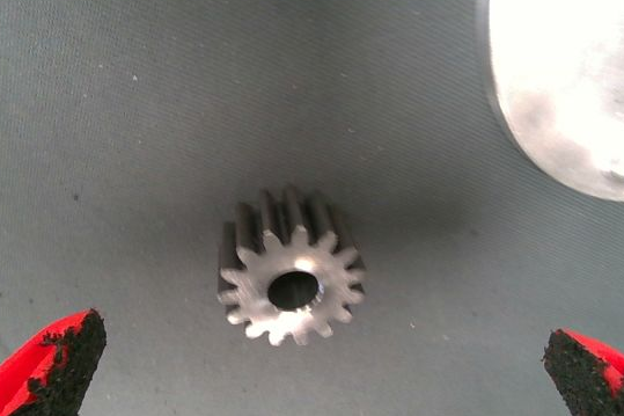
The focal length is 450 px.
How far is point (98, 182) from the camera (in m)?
0.129
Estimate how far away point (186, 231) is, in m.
0.140
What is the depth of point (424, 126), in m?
0.131
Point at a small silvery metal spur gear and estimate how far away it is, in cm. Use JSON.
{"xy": [292, 270], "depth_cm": 12.2}
